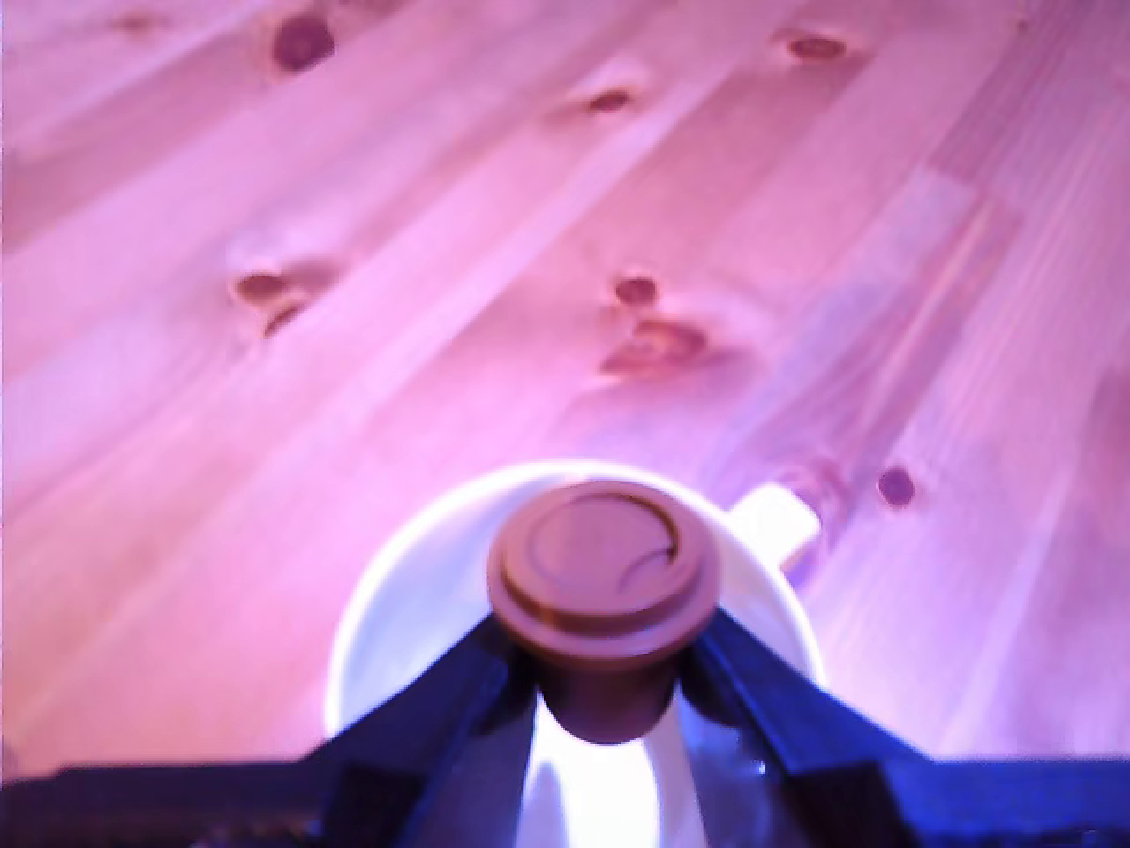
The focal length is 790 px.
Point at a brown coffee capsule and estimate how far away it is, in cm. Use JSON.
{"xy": [602, 569], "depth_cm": 9.5}
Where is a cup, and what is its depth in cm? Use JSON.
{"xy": [625, 795], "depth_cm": 19.2}
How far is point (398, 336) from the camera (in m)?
0.265
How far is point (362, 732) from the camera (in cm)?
8.3
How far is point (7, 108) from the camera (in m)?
0.309
